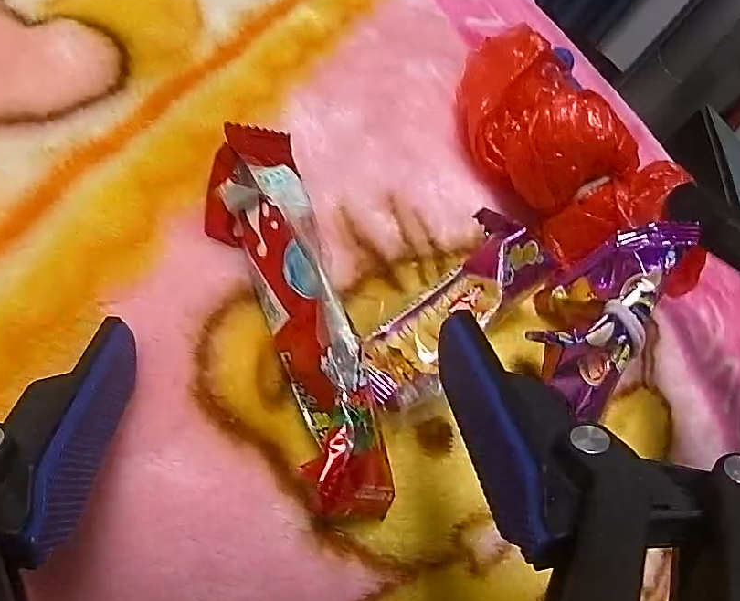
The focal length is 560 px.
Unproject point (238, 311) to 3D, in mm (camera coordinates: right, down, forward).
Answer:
(-33, 3, 141)

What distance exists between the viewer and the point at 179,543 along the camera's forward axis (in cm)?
10.7

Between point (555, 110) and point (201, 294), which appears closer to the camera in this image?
point (201, 294)

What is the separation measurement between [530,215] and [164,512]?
0.185 meters

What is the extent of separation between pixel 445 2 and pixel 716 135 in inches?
45.98

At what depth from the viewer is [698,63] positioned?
154.7 cm

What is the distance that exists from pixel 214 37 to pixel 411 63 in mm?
101

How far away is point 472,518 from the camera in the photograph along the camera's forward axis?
0.490ft

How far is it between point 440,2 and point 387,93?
0.428ft

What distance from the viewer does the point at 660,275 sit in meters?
0.173

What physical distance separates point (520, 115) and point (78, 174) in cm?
15.8

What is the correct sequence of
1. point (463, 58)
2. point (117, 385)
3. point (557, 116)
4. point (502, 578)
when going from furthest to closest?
1. point (463, 58)
2. point (557, 116)
3. point (502, 578)
4. point (117, 385)

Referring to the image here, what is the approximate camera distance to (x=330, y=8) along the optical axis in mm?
235

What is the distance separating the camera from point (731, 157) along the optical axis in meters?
1.090

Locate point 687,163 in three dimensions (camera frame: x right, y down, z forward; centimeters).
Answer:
(80.5, -29.5, 121.6)

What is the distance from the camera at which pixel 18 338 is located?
107 mm

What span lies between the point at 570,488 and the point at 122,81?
16.2 centimetres

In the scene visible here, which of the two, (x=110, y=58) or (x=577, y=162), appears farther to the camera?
(x=577, y=162)

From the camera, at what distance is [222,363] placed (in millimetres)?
132

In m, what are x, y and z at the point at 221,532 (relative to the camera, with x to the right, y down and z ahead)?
(-0.030, 0.052, 0.114)

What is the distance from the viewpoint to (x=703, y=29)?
1.500 m

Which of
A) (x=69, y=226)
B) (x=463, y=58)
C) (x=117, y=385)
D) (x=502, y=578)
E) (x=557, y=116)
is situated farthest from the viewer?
(x=463, y=58)

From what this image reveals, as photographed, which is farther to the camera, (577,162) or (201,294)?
(577,162)
